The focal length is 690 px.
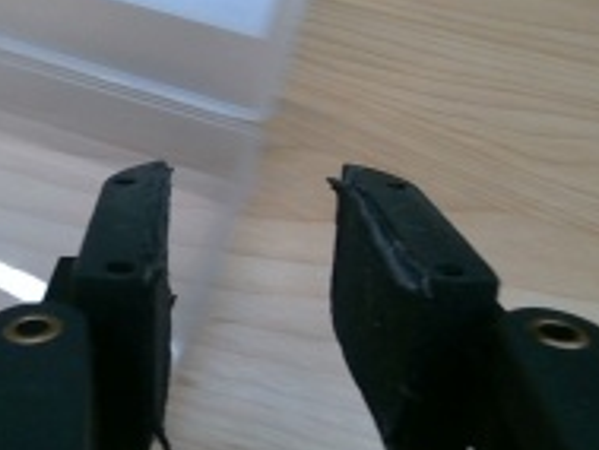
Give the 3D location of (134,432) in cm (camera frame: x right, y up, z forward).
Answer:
(-2.0, -2.5, 8.0)

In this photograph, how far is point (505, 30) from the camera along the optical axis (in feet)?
0.752

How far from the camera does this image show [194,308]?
5.98 inches

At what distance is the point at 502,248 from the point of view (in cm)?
17.7

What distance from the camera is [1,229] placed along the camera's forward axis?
0.504ft

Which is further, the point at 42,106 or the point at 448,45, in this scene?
the point at 448,45

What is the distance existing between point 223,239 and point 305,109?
0.051m

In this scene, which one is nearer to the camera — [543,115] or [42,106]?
[42,106]

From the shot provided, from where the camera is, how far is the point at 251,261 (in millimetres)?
162

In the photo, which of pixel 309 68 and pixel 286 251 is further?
pixel 309 68

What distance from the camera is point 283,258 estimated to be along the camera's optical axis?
0.164 m

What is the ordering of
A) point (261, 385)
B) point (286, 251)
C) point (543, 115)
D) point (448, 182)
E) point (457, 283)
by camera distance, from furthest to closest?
point (543, 115) → point (448, 182) → point (286, 251) → point (261, 385) → point (457, 283)

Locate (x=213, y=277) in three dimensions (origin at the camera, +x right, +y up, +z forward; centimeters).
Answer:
(-2.0, -1.2, 15.7)

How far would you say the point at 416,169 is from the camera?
0.616ft

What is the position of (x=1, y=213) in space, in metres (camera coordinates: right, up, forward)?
(-0.071, 0.003, 0.156)

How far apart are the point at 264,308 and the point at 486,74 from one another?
0.108 m

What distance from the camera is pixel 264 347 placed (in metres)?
0.150

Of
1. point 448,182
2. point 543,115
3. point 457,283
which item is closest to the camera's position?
point 457,283

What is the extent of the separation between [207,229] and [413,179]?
0.057m

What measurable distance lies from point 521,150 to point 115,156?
110mm

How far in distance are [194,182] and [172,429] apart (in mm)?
63

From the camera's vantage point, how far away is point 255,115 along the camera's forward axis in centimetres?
18.8

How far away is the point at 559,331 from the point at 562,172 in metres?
0.128
